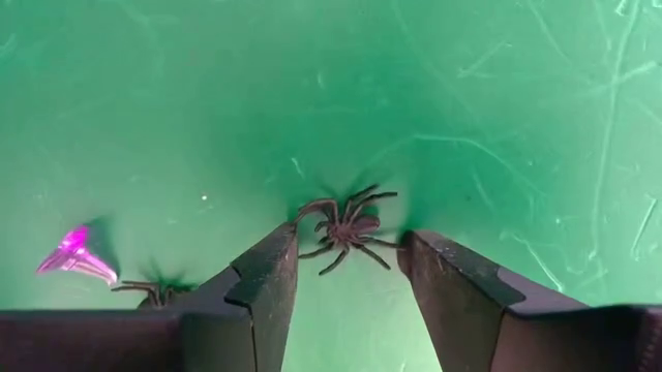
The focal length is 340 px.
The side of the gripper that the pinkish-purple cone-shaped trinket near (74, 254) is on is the left.
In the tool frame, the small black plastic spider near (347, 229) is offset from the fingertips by 0.2 inches to the left, 0.3 inches up and 0.1 inches back.
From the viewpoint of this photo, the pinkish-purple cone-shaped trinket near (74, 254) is 4.6 inches away.
